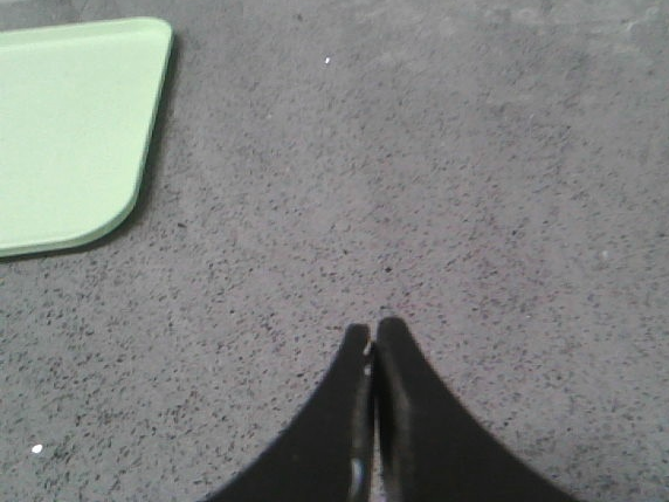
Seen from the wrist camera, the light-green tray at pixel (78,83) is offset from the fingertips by 0.231 m left.
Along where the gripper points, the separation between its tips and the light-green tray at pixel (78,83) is 0.354 m.
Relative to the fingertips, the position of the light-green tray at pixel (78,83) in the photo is higher.
